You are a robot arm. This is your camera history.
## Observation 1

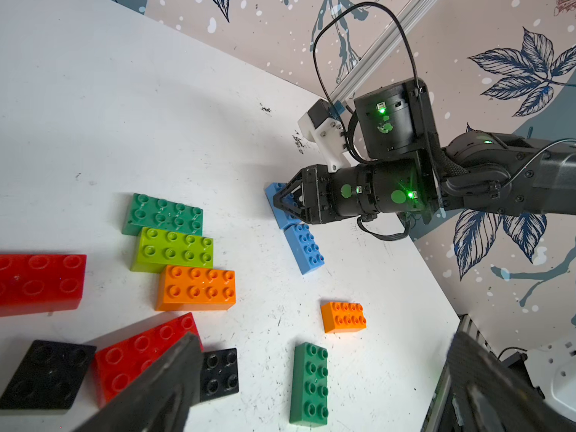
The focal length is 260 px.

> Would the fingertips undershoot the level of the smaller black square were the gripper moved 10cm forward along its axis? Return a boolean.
False
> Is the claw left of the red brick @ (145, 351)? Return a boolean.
False
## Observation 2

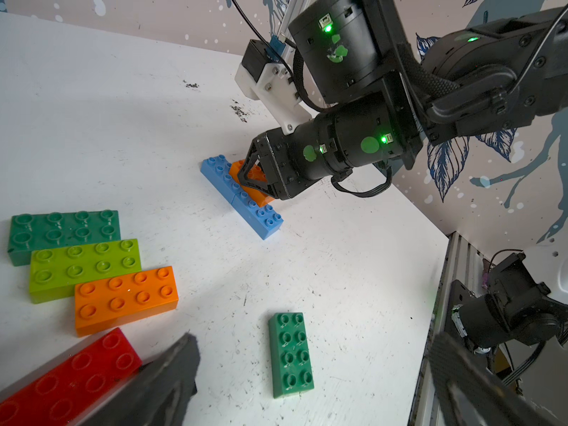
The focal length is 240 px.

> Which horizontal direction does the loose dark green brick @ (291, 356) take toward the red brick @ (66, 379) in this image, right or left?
left
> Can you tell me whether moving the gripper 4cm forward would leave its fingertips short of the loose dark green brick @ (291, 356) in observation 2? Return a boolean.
True
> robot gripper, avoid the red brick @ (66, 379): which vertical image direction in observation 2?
up
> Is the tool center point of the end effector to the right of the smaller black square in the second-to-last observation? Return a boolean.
True
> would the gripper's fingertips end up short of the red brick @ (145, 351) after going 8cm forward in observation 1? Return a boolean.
False
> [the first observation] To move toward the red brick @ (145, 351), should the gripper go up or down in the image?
down
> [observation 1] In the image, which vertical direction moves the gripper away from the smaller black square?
up
